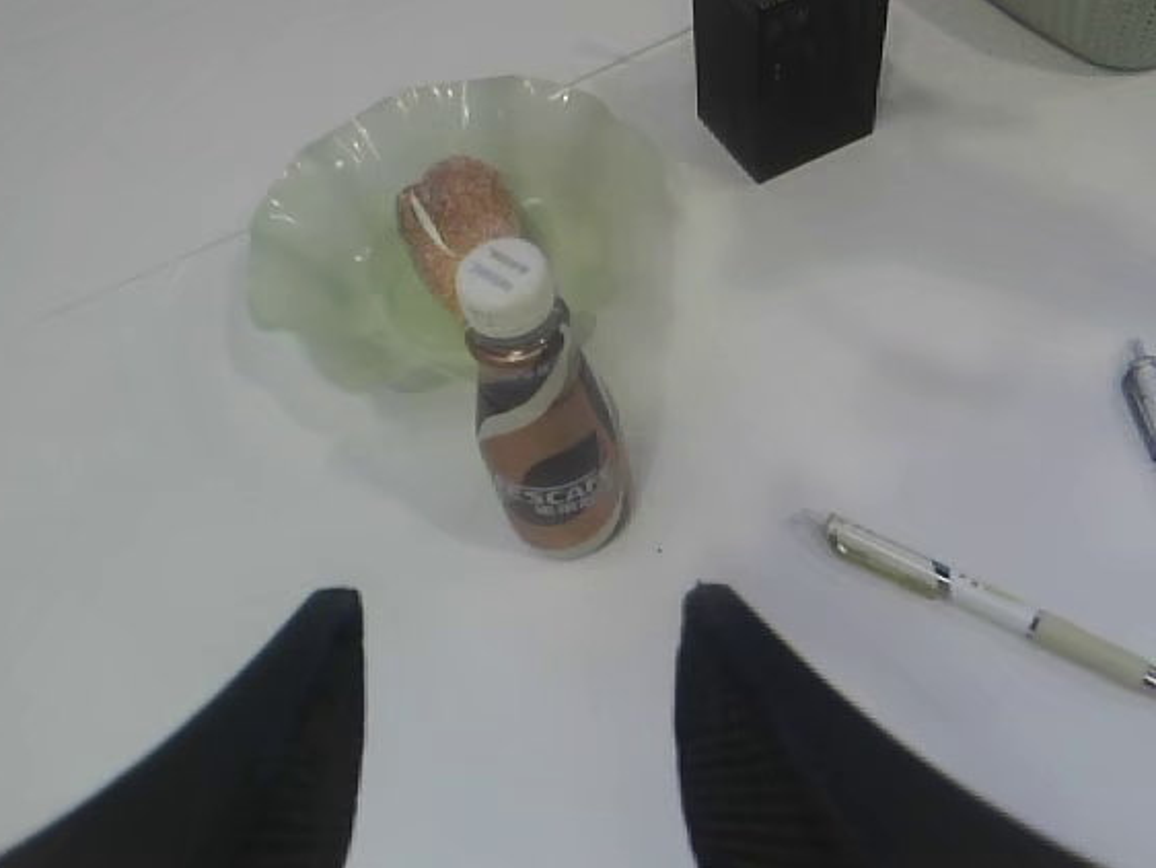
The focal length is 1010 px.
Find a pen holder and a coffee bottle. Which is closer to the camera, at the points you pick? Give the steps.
Pen holder: pixel (788, 3), depth ≈ 47.0 cm
Coffee bottle: pixel (546, 416), depth ≈ 36.7 cm
Depths: 36.7 < 47.0
Answer: coffee bottle
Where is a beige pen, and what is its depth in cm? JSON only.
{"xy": [924, 574], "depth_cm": 40.4}
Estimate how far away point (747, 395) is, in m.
0.480
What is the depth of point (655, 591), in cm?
43.3
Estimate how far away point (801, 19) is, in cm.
47.9
